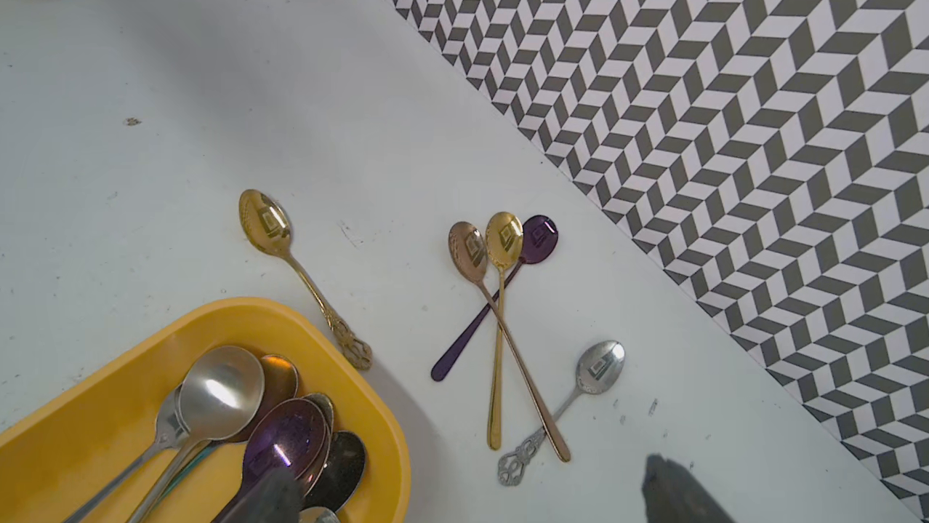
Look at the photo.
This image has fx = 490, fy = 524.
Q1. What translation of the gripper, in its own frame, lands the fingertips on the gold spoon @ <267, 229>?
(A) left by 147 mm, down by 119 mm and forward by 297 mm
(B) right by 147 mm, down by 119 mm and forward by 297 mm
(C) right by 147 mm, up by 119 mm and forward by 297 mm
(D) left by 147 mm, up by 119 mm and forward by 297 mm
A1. (A)

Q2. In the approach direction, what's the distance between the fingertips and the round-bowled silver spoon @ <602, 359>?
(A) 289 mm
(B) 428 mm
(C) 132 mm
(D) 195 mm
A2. (A)

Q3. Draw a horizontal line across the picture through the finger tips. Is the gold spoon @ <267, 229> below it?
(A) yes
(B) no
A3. (B)

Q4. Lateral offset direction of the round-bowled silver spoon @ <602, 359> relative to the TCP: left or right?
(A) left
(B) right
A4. (B)

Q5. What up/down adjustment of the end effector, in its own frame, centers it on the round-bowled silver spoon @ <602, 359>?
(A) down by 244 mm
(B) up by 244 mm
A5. (A)

